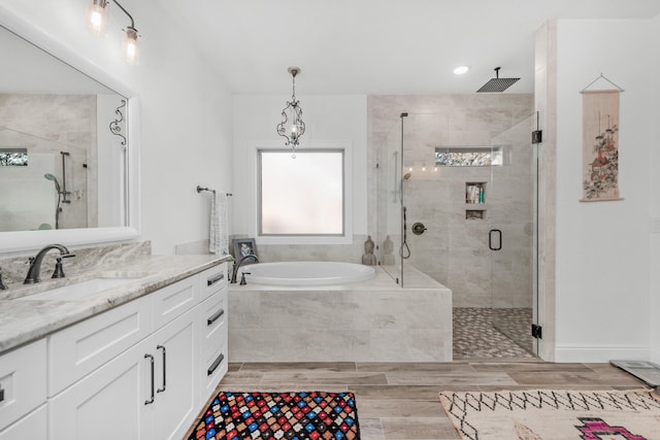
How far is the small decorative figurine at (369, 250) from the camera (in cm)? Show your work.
Edges: (368, 235), (368, 265)
Physical size ≈ 36.0 cm
Size in the image = 265 − 235 = 30 px
Focal length ≈ 300 px
Distance = focal length × physical size ÷ size in the image = 300 × 36.0 ÷ 30 = 360.0 cm
